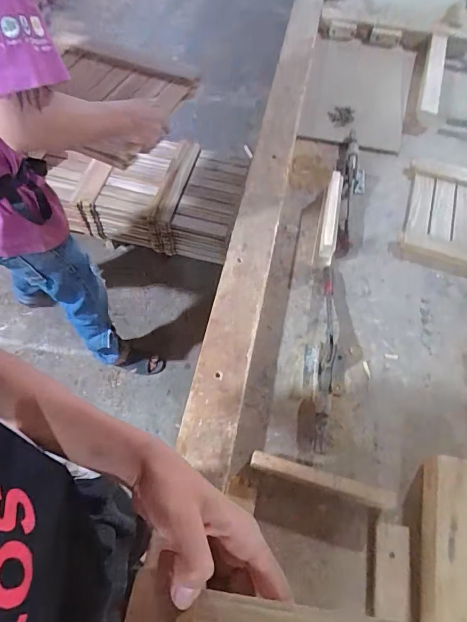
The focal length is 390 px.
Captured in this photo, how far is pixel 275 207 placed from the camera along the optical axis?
898mm

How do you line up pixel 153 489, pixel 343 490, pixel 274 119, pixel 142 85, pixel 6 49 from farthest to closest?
pixel 274 119 → pixel 142 85 → pixel 343 490 → pixel 6 49 → pixel 153 489

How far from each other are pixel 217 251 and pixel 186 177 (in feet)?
1.091

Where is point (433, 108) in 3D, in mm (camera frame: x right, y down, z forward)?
(578, -586, 1185)

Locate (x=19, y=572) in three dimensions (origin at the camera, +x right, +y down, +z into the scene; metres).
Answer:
(-0.124, 0.152, 0.219)

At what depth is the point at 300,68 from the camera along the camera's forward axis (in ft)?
3.547

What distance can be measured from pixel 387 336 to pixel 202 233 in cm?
91.4

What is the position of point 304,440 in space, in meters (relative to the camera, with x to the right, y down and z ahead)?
(0.126, 0.231, 0.698)

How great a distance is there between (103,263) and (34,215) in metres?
1.030

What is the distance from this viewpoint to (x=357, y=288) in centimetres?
86.6

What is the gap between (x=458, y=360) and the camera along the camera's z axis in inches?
31.10

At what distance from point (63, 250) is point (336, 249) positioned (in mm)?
630

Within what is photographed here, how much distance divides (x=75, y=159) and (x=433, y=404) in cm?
159.4

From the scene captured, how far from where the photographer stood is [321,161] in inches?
41.48

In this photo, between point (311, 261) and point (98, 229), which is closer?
point (311, 261)

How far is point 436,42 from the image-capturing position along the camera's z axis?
1239mm

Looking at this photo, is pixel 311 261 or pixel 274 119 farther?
pixel 274 119

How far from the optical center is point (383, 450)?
2.299 ft

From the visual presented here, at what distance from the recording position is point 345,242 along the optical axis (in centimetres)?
91.1

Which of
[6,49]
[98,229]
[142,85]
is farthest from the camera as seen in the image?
[98,229]

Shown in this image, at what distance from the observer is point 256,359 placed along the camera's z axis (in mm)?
781

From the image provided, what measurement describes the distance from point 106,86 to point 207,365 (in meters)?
0.767

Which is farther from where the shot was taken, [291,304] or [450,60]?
[450,60]
